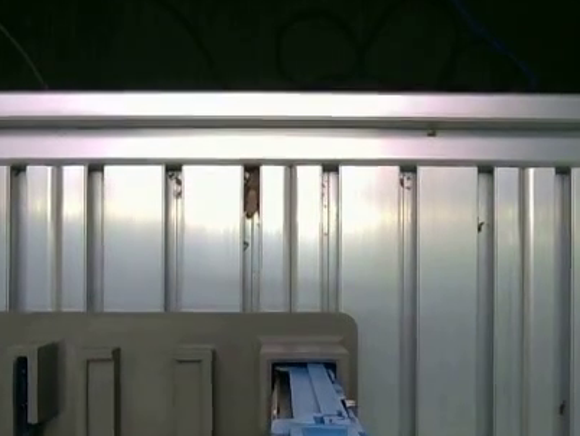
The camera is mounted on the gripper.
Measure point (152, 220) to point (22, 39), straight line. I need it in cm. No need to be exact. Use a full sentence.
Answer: The vector from point (152, 220) to point (22, 39) has a length of 105 centimeters.
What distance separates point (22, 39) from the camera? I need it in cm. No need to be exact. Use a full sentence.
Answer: Point (22, 39) appears at a camera distance of 117 centimeters.
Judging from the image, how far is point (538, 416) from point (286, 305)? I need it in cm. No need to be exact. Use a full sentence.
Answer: Between point (538, 416) and point (286, 305), the distance is 14 centimeters.
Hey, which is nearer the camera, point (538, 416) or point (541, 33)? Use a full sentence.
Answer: In this photo, of point (538, 416) and point (541, 33), the one closer to the camera is point (538, 416).
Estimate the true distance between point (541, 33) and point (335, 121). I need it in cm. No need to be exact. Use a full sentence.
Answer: Point (335, 121) lies at a distance from point (541, 33) of about 104 centimeters.
